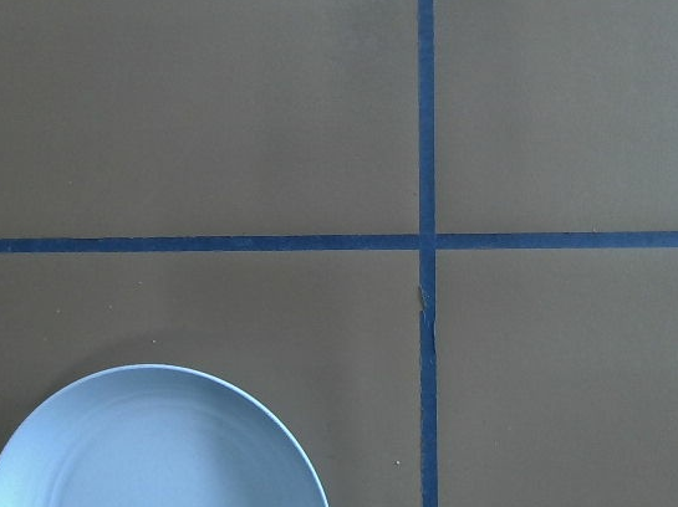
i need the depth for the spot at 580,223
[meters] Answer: 0.373
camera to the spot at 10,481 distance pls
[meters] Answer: 0.371
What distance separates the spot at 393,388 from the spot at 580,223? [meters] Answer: 0.162
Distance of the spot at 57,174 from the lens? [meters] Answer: 0.403
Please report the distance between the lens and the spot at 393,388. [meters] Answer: 0.379
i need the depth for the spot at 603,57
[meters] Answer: 0.376
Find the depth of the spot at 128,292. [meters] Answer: 0.396
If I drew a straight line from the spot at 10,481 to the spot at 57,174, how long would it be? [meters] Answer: 0.206
